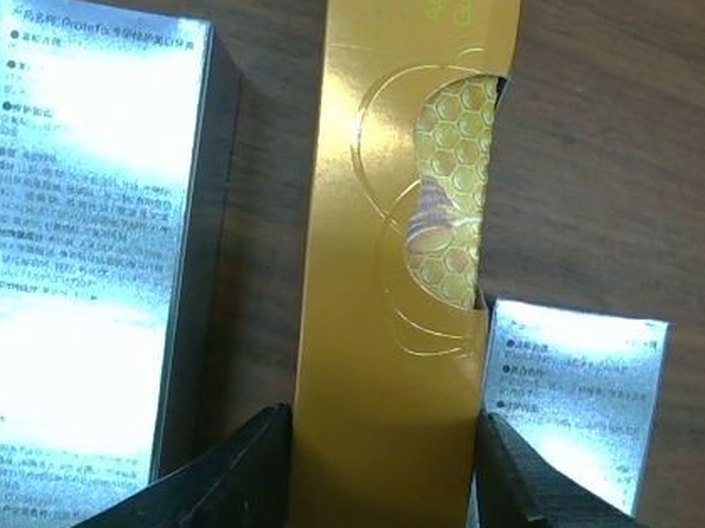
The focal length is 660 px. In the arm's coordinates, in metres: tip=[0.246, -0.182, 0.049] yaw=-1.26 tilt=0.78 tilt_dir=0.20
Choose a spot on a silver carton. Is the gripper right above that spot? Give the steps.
Silver carton: at (110, 101)
Going straight down, the gripper lands at: (381, 433)
Offset right in the picture ≈ -0.057 m
Offset up in the picture ≈ 0.071 m
Picture right, in the arm's axes = (cos(yaw), sin(yaw)) = (cos(-1.26), sin(-1.26)) = (0.306, -0.952)
Picture up, in the arm's axes = (-sin(yaw), cos(yaw)) = (0.952, 0.306)
Move = offset right × picture right + offset up × picture up = -0.057 × (0.306, -0.952) + 0.071 × (0.952, 0.306) = (0.050, 0.076) m
New position = tip + move = (0.246, -0.182) + (0.050, 0.076) = (0.296, -0.106) m
Length of the move = √(0.050² + 0.076²) = 0.091 m
Lined up (within 0.02 m)? 0.091 ≥ 0.02, so no
